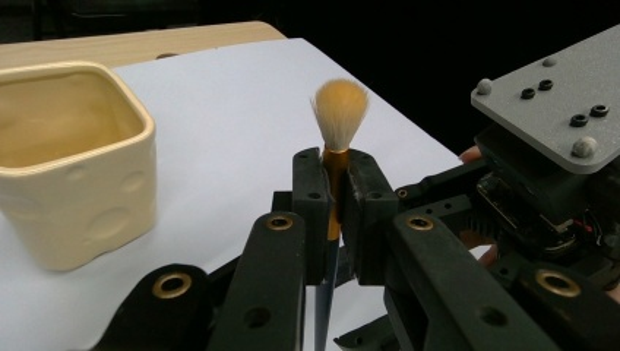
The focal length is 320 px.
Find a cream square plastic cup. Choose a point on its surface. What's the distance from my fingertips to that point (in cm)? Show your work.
Where the fingertips would meet: at (338, 181), depth ≈ 11.2 cm
Cream square plastic cup: at (78, 190), depth ≈ 16.8 cm
Forward = object depth − fingertip depth = 16.8 − 11.2 = 5.6 cm
Right of the fingertips ≈ -13.3 cm
Down from the fingertips ≈ 0.6 cm
Total distance = √(forward² + right² + down²) = √(5.6² + (-13.3)² + 0.6²) = 14.4 cm
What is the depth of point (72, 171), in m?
0.16
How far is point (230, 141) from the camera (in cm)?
35.4
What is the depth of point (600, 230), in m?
0.12
